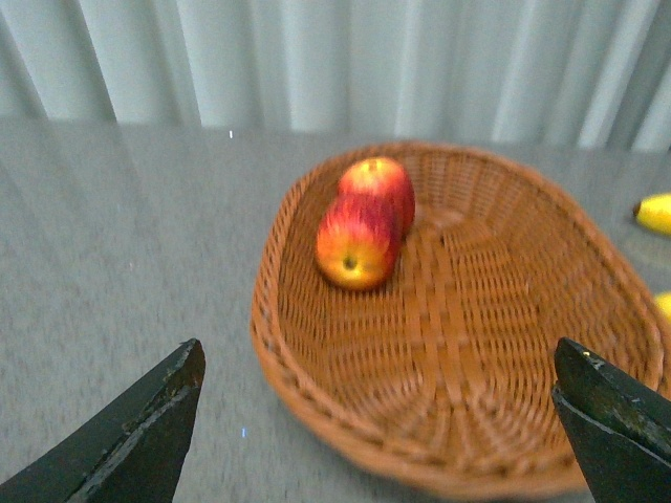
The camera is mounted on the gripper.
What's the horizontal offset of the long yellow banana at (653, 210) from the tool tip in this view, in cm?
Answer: 29.9 cm right
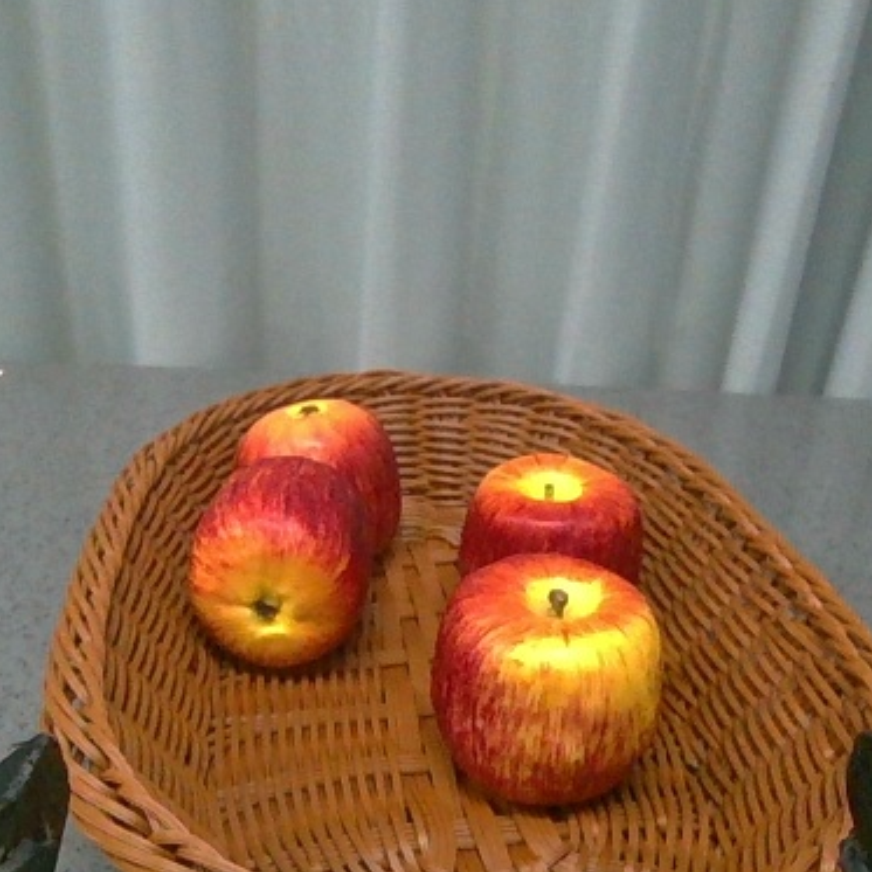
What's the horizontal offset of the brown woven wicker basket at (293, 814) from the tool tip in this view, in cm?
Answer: 2.8 cm left
